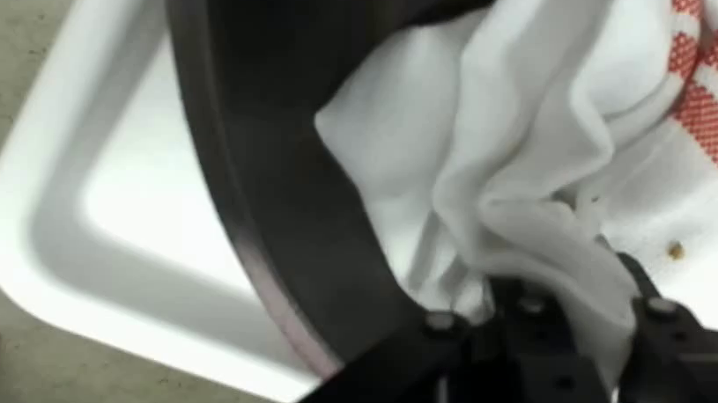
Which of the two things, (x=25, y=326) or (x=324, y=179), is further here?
(x=25, y=326)

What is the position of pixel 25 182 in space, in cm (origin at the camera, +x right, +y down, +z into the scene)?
(-8.3, -0.5, 17.3)

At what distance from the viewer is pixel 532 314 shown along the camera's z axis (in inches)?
4.85

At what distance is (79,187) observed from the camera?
0.643 feet

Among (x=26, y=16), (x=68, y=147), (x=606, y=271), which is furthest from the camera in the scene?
(x=26, y=16)

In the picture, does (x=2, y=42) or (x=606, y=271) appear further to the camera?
(x=2, y=42)

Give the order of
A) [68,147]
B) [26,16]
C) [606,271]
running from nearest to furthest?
[606,271] → [68,147] → [26,16]

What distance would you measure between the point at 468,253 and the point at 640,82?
0.056 meters

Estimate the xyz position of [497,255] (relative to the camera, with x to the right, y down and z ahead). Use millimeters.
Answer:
(31, 12, 143)

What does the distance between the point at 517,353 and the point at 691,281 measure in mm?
68

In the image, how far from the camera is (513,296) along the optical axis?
13.4cm

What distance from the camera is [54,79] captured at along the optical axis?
6.50 inches

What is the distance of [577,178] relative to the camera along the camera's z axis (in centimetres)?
14.0

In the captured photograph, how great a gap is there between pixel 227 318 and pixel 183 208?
37 millimetres

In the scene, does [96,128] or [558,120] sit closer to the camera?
[558,120]

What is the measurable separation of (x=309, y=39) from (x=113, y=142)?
68 millimetres

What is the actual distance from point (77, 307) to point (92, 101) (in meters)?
0.055

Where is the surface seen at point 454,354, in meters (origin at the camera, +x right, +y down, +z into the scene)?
(0.017, 0.026, 0.111)

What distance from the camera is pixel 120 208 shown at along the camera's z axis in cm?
20.3

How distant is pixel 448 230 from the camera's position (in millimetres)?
158

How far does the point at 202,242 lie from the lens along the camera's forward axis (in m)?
0.213

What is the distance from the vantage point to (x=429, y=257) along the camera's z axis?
0.168 meters
